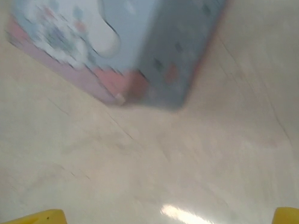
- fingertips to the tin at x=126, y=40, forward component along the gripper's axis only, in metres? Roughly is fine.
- 0.08 m.
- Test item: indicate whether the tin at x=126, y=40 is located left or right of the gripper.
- Left.
